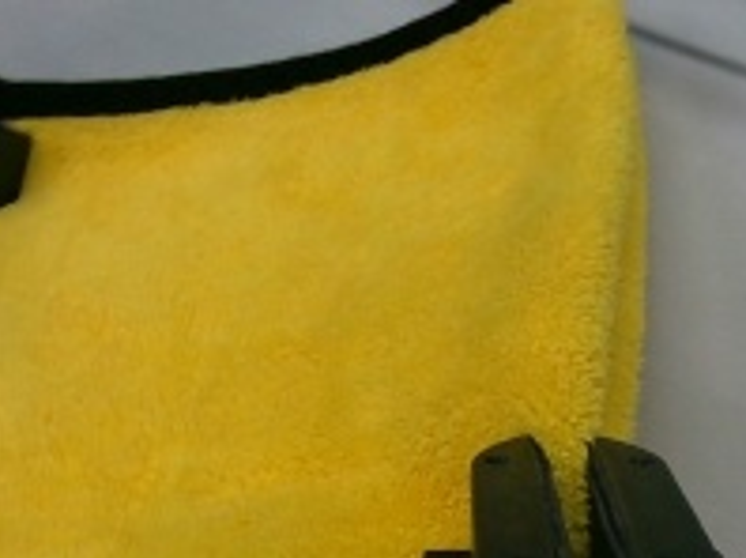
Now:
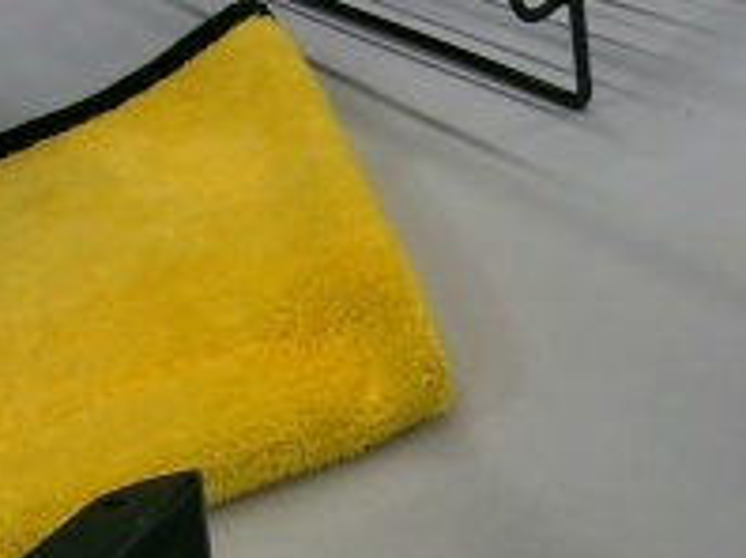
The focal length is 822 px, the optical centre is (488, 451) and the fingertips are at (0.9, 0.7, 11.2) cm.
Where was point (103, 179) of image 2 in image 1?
[349, 160]
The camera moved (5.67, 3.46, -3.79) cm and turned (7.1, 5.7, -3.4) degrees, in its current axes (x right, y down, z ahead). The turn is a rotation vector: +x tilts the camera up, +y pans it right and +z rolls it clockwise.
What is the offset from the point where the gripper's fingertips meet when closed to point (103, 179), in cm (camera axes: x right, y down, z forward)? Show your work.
Same point in image 1: (349, 160)
Lens distortion: small
Without the rotation = (349, 160) rotated by (-7.1, -5.7, 3.4) degrees = (284, 256)
Parallax in x = 284 − 103 = 181 px
Pixels from centre = 284 − 488 = -204 px
Depth = (focal length × move right − pixels from centre × move ahead) / parallax = (822 × 5.67 − (-204) × (-3.79)) / 181 = (4660.74 − 773.16) / 181 = 3887.58 / 181 = 21.5 cm
Right of the camera = (x − centre x) × depth / focal length = (103 − 488) × 21.5 / 822 = -10.1 cm
Down from the camera = (y − centre y) × depth / focal length = (179 − 451) × 21.5 / 822 = -7.1 cm
From the fingertips = (right, down, depth) − fingertips = (-10.1, -7.1, 21.5) − (0.9, 0.7, 11.2) = (-11.0, -7.8, 10.3) cm
Between the fingers? no
